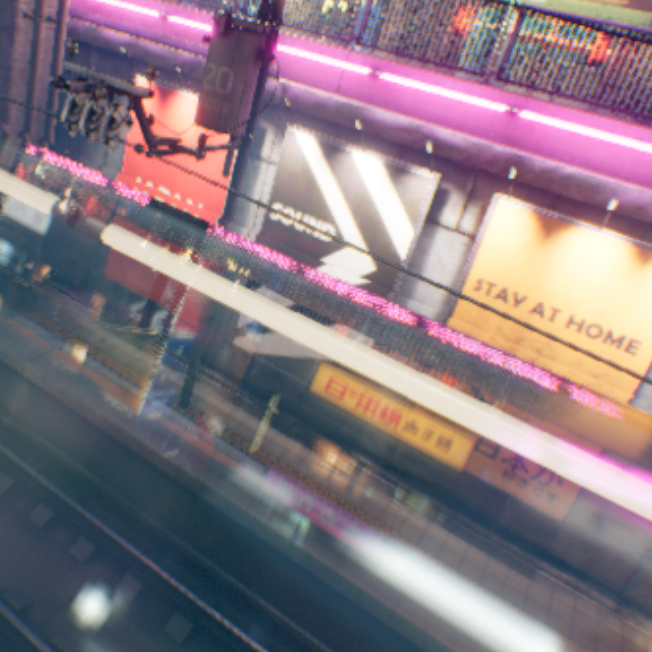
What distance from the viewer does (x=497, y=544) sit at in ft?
38.5

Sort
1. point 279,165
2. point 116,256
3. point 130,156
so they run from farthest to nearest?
point 116,256 > point 130,156 > point 279,165

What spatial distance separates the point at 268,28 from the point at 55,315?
8529mm

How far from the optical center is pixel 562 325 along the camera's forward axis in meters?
9.67

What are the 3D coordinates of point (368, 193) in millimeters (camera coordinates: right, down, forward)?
(624, -2191, 10252)

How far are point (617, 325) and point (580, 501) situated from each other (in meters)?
3.28

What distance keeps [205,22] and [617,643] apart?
12.6 m

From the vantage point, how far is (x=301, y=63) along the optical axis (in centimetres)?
1108

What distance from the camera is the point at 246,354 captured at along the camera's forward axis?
13037mm

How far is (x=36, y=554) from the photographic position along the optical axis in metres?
9.79

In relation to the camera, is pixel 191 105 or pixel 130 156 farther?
pixel 130 156

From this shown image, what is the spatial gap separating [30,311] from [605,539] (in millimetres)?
11940

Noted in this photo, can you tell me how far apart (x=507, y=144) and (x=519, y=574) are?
275 inches

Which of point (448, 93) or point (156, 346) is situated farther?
point (156, 346)

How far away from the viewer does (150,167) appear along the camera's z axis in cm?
1191

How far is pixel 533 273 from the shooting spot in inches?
379

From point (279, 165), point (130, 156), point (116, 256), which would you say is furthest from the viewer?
point (116, 256)

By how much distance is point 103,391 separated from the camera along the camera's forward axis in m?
11.9

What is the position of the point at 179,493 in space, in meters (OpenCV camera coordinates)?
(-2.63, 2.90, 11.04)

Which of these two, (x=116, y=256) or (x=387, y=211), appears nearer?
(x=387, y=211)

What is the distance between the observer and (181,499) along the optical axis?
11013mm

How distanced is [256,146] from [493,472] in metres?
6.95

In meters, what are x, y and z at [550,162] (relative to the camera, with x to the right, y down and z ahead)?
(3.22, -2.46, 9.65)
